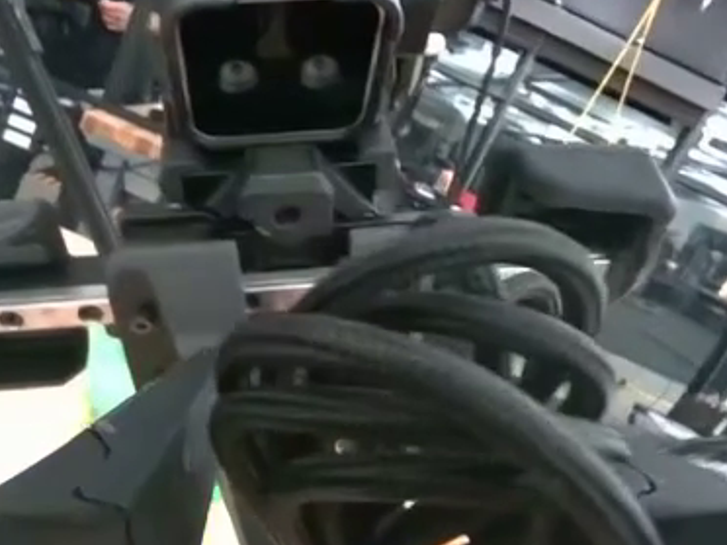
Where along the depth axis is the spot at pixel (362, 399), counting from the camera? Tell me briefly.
Roughly 0.073 meters.
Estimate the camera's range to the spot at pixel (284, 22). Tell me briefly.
Depth: 0.130 meters.
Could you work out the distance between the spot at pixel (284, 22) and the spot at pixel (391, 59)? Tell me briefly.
The distance is about 0.026 meters.
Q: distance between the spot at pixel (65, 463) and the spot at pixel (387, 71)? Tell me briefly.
Just about 0.112 meters.
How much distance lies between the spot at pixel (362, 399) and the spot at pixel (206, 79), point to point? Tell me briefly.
Somewhere around 0.091 meters.
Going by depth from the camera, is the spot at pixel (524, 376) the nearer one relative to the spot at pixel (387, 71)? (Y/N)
Y
